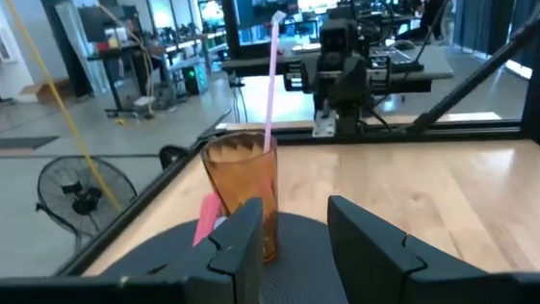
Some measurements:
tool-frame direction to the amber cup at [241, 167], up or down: down
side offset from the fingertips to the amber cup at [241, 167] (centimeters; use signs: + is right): -4
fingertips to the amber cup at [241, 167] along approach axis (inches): 8
